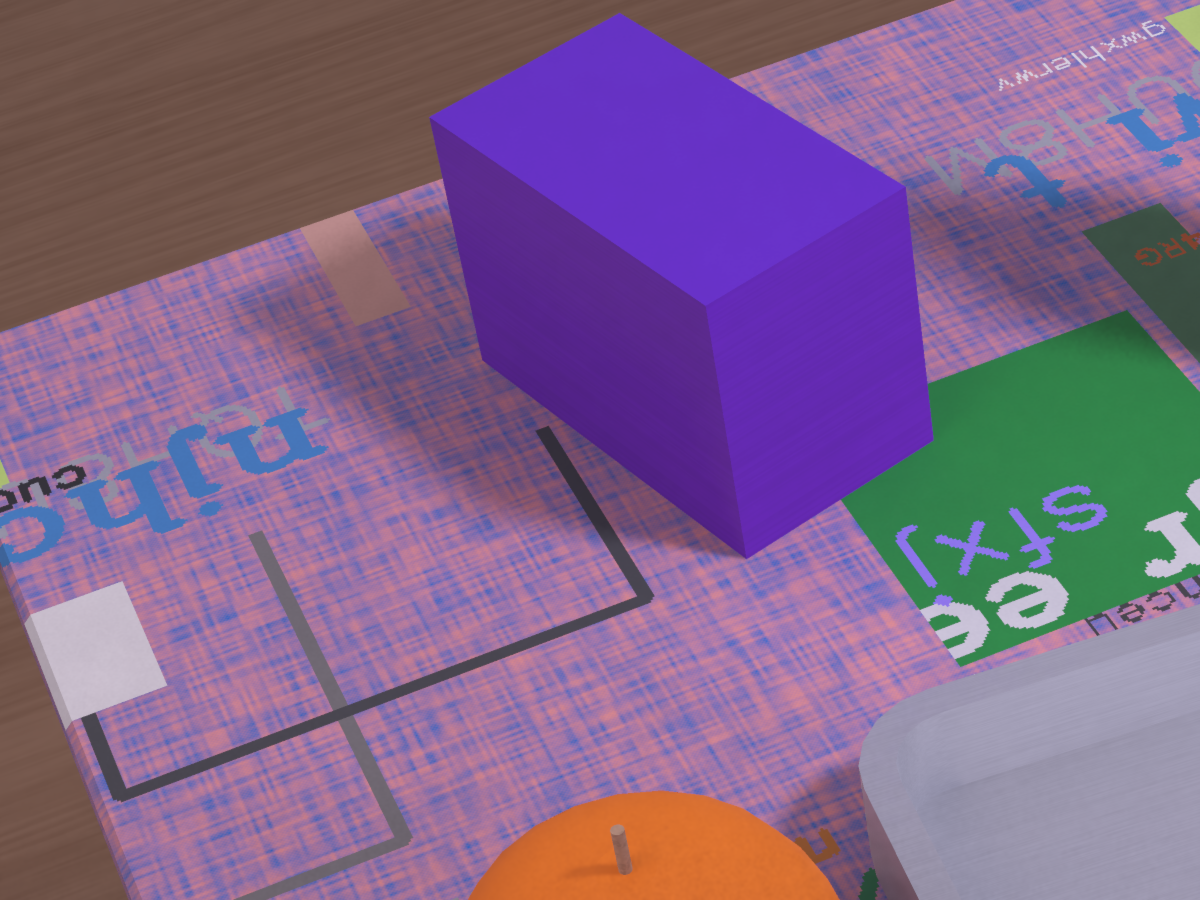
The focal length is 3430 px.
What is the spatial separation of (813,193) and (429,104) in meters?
1.610

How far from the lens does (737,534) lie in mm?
761

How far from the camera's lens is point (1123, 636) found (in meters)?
0.692

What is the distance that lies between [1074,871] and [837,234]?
0.483ft

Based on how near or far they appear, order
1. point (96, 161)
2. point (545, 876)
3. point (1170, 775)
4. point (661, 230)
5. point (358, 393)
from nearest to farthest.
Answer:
point (545, 876)
point (1170, 775)
point (661, 230)
point (358, 393)
point (96, 161)

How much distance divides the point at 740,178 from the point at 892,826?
0.526 ft

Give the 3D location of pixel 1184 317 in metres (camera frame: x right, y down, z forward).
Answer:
(0.137, -0.031, 0.805)

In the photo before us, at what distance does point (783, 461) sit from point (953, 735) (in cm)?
9.2

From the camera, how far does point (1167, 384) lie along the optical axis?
787mm

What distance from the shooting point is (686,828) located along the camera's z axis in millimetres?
608

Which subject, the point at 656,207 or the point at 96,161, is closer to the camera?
the point at 656,207

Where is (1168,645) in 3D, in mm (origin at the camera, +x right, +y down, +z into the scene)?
(114, 39, 690)

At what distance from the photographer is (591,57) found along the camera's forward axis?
794 millimetres

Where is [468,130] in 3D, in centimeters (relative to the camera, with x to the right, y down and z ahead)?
(-3.0, -7.3, 77.9)

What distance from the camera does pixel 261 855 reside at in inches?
28.18

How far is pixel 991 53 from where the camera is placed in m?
0.898

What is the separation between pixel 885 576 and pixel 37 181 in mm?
1654

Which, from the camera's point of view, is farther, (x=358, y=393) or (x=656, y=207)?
(x=358, y=393)

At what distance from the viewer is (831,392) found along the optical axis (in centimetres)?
75.5

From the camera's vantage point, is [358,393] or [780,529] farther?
[358,393]

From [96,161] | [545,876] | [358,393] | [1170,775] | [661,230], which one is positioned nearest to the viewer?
[545,876]

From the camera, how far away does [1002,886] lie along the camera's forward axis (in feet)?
2.216

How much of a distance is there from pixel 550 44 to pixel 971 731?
5.626 feet
